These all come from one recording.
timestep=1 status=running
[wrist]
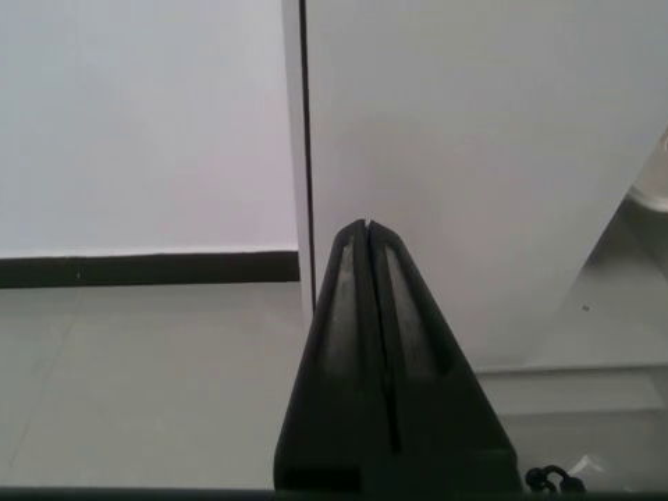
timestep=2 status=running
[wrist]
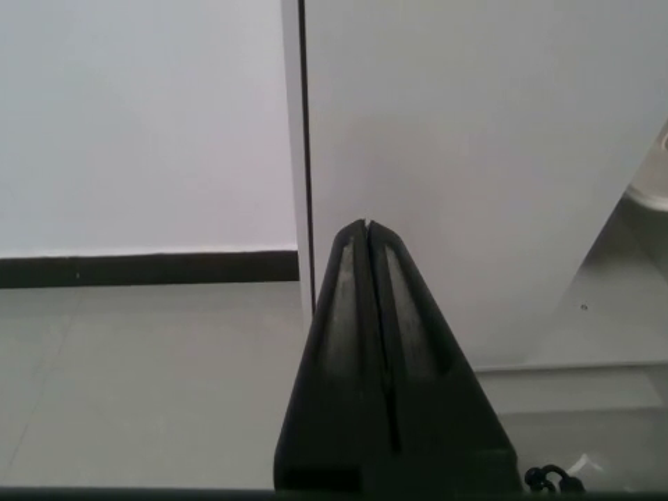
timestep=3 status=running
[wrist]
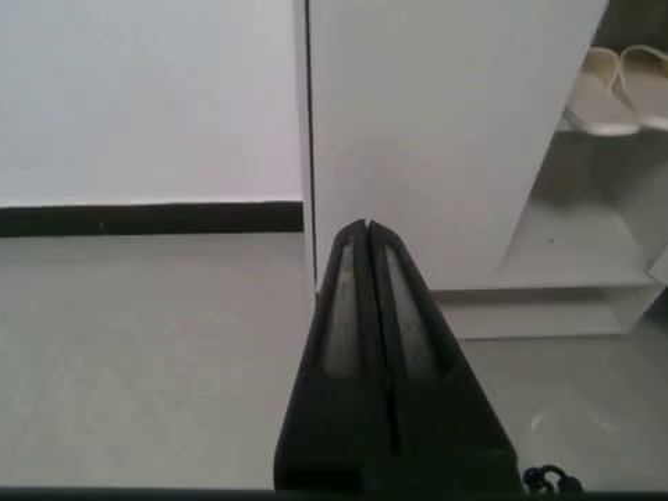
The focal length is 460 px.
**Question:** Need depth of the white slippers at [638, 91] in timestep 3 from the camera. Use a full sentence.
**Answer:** In camera coordinates, the white slippers at [638, 91] in timestep 3 has a depth of 58.8 cm.

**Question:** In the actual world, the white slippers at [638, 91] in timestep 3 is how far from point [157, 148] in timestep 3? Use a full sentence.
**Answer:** As the crow flies, the white slippers at [638, 91] in timestep 3 to point [157, 148] in timestep 3 is 73.7 cm.

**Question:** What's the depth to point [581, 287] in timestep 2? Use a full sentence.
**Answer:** The camera sees point [581, 287] in timestep 2 at a depth of 65.8 cm.

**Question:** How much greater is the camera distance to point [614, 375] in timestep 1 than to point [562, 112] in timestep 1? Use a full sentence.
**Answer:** The additional distance from the camera to point [614, 375] in timestep 1, beyond point [562, 112] in timestep 1, is 39.4 cm.

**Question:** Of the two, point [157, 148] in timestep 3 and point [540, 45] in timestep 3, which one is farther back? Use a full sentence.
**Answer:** As for point [157, 148] in timestep 3 and point [540, 45] in timestep 3, the farther away is point [157, 148] in timestep 3.

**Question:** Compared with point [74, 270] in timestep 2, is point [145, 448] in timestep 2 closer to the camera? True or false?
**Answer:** true

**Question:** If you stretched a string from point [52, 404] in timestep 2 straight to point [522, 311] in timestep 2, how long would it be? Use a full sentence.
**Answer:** In the real scene, point [52, 404] in timestep 2 and point [522, 311] in timestep 2 are separated by 68.5 cm, point to point.

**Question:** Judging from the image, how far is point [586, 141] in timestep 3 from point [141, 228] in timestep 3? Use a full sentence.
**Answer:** The distance of point [586, 141] in timestep 3 from point [141, 228] in timestep 3 is about 87.9 cm.

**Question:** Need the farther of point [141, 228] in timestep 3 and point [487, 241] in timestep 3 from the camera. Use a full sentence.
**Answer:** Between point [141, 228] in timestep 3 and point [487, 241] in timestep 3, the greater distance from the camera belongs to point [141, 228] in timestep 3.

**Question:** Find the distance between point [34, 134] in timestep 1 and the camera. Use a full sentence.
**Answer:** Relative to the camera, point [34, 134] in timestep 1 sits at a depth of 62.5 cm.

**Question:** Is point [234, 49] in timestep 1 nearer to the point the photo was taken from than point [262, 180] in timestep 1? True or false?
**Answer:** true

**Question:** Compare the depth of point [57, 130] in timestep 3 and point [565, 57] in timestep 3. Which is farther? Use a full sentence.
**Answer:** Of point [57, 130] in timestep 3 and point [565, 57] in timestep 3, the one with the larger depth is point [57, 130] in timestep 3.

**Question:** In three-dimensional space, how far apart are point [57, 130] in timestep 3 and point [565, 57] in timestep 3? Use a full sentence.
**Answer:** Taking depth into account, point [57, 130] in timestep 3 and point [565, 57] in timestep 3 are 77.0 cm apart.

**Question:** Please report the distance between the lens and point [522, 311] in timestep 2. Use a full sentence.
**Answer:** Point [522, 311] in timestep 2 has a depth from the camera of 48.1 cm.

